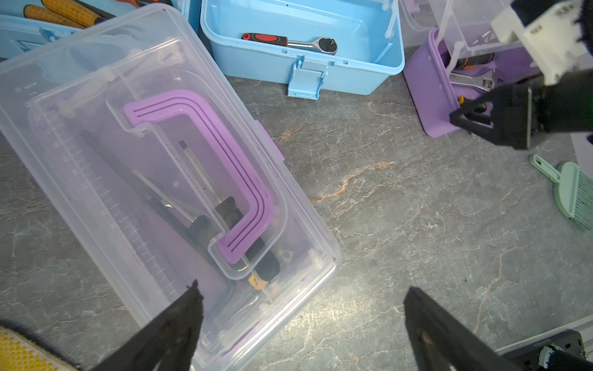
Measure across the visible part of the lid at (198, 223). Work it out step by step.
Real size ≈ 24.9 cm
Edges: (66, 37), (275, 330)
Apparent size = sqrt((275 - 66)^2 + (330 - 37)^2) = 360 px
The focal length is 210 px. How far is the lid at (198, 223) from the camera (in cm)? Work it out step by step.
Depth = focal length * real size / apparent size = 210 * 24.9 / 360 = 14.5 cm
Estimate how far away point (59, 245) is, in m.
0.226
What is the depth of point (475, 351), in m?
0.061
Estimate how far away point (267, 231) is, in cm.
16.9
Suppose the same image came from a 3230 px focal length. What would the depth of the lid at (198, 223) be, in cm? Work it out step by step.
Depth = focal length * real size / apparent size = 3230 * 24.9 / 360 = 223.4 cm
